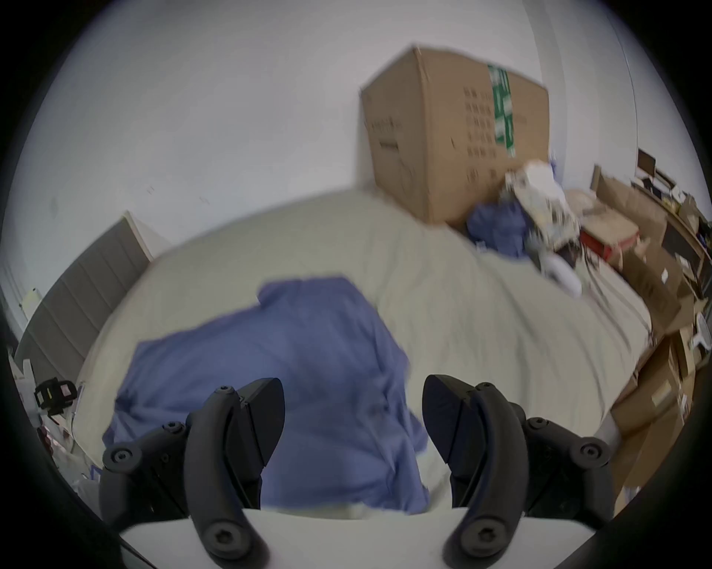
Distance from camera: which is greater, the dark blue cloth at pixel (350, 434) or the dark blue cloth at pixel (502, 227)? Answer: dark blue cloth at pixel (502, 227)
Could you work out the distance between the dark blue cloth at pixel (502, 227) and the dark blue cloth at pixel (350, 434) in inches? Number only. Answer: 20.8
